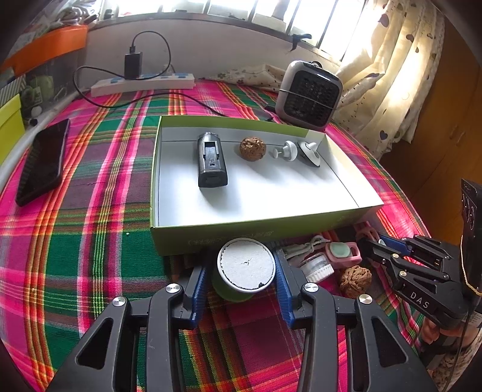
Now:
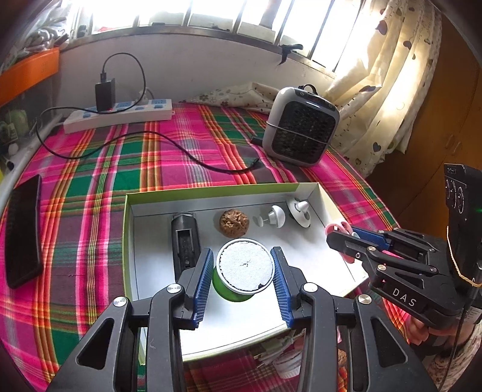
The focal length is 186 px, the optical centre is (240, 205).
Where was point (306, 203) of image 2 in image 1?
[315, 144]
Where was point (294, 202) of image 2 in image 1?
[304, 143]
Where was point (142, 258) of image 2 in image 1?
[167, 167]
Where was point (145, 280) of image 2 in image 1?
[168, 182]
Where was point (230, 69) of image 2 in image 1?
[246, 53]
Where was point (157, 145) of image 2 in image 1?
[182, 102]
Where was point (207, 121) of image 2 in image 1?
[225, 92]
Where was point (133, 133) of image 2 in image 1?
[159, 93]
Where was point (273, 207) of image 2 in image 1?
[287, 142]
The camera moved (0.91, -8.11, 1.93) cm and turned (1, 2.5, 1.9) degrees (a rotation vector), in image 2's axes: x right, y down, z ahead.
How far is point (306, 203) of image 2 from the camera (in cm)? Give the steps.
Match in image 1: (315, 144)
Lens distortion: too large to triangulate
Estimated depth ≈ 21.7 cm
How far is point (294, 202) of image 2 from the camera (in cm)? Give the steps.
Match in image 1: (304, 143)
Lens distortion: too large to triangulate
Estimated depth ≈ 22.1 cm
